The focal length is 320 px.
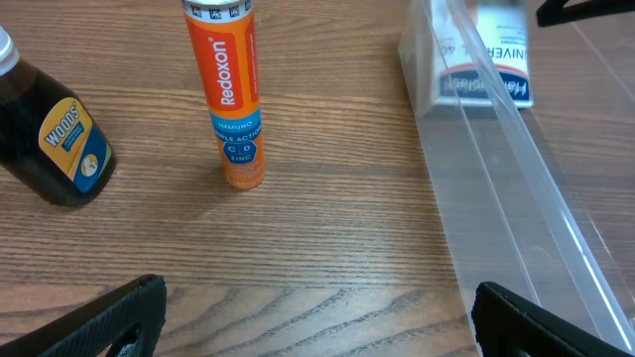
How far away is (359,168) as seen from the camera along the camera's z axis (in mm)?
239

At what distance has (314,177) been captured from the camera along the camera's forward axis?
0.758ft

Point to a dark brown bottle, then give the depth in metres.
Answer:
(50, 139), 0.165 metres

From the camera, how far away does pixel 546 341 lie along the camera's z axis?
0.218ft

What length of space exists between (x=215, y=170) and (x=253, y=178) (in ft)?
0.109

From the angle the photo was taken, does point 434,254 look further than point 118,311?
Yes

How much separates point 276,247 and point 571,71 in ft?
1.156

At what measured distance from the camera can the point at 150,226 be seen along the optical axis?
19.9 centimetres

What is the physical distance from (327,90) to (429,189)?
121mm

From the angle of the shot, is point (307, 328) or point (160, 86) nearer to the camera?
point (307, 328)

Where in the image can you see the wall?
(492,73)

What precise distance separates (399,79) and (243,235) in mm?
201

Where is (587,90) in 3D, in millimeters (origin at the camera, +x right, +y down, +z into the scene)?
(267, -88, 317)

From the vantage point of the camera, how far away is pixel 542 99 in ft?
0.993

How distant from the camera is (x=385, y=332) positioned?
0.586 feet

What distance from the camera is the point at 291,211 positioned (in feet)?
0.703

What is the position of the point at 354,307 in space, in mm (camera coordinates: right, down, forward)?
(20, 74, 185)

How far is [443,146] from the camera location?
232 mm

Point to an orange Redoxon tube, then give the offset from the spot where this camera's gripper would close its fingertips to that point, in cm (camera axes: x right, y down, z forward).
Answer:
(228, 89), offset (-4.1, -7.5, 5.4)

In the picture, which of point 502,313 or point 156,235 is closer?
point 502,313
